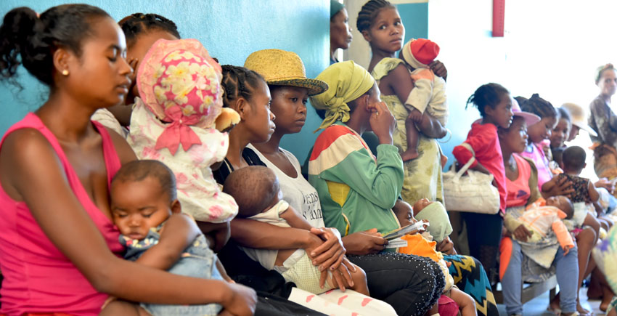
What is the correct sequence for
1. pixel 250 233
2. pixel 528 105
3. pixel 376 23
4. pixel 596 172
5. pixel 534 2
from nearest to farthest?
pixel 250 233 < pixel 376 23 < pixel 528 105 < pixel 596 172 < pixel 534 2

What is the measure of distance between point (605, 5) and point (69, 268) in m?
9.60

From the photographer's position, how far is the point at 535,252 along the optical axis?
4.93 metres

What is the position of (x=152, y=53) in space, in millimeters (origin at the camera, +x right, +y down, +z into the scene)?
(-497, -332, 2055)

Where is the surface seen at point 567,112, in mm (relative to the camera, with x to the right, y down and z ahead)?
(2614, -455, 6535)

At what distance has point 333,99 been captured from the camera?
11.4 feet

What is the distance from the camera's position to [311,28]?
4.08 meters

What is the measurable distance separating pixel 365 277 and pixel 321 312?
36cm

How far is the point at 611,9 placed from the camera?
944 cm

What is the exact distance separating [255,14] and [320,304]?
168cm

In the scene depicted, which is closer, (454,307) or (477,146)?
(454,307)

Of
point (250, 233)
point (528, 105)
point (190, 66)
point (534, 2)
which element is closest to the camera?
point (190, 66)

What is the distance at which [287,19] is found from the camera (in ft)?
12.3

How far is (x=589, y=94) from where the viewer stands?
929 centimetres

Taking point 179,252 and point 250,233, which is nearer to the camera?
point 179,252

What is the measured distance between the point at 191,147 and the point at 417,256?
4.00 feet

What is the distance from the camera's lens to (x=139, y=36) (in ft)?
7.25

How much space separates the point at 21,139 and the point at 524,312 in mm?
4938

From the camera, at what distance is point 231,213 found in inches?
80.6

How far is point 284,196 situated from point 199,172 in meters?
0.80

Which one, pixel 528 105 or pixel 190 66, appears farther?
pixel 528 105

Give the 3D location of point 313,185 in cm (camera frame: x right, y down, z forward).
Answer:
(3, 14, 325)

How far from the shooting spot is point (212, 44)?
302cm
